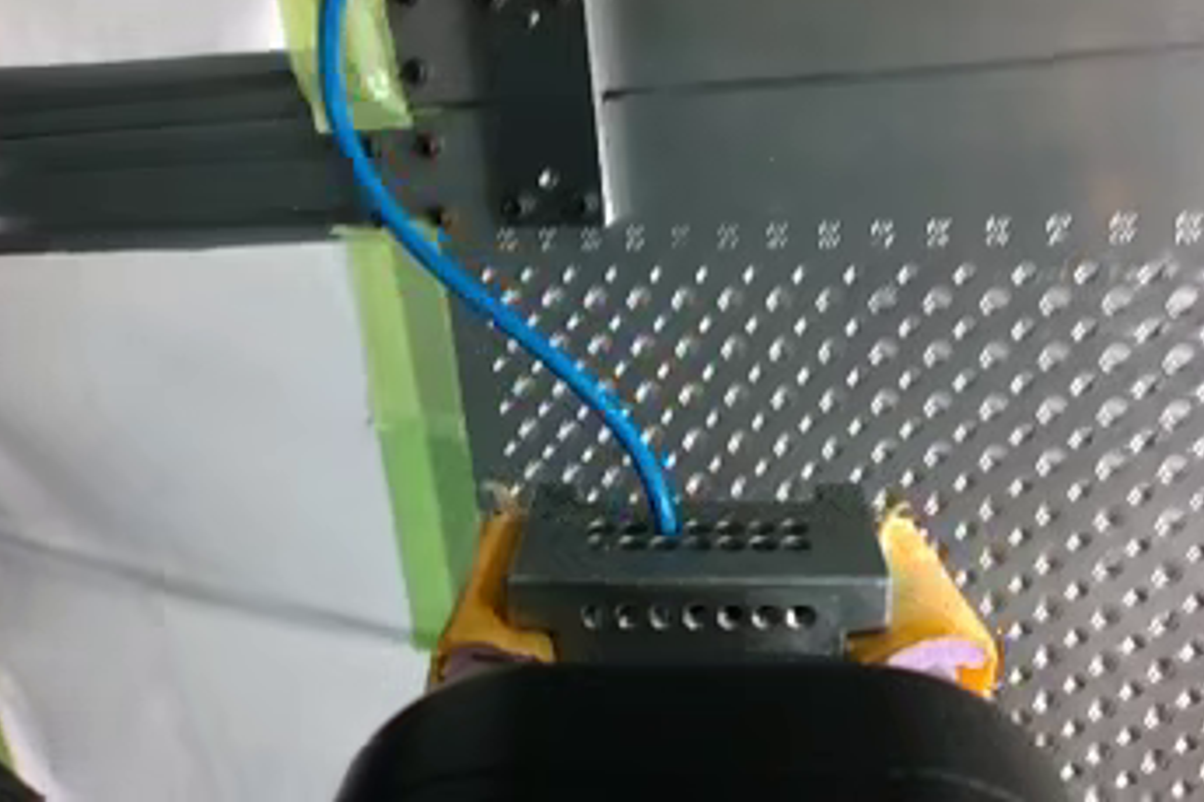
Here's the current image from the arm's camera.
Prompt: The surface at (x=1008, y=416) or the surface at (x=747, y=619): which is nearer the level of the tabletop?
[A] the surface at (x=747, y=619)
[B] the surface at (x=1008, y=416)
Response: [B]

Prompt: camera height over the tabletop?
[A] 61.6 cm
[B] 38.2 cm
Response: [B]

